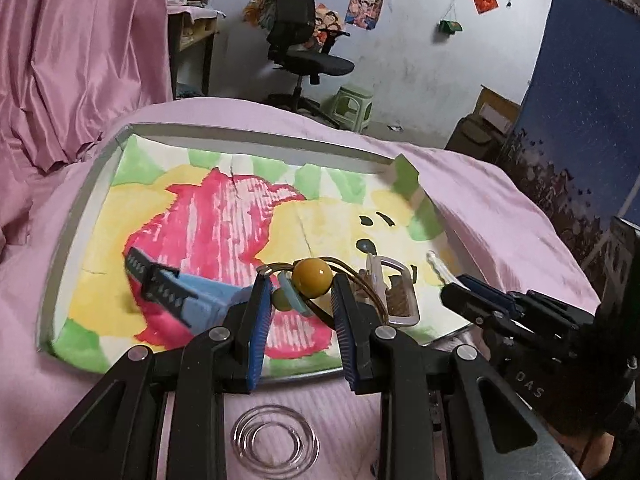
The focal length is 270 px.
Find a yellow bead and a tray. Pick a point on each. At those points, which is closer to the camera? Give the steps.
Yellow bead: at (311, 277), depth ≈ 11.2 cm
Tray: at (80, 214), depth ≈ 15.3 cm
Depths: 11.2 < 15.3
Closer to the camera: yellow bead
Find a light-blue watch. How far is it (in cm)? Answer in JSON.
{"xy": [199, 294], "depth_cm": 12.4}
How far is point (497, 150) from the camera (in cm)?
118.2
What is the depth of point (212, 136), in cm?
28.4
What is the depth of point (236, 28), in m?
1.55
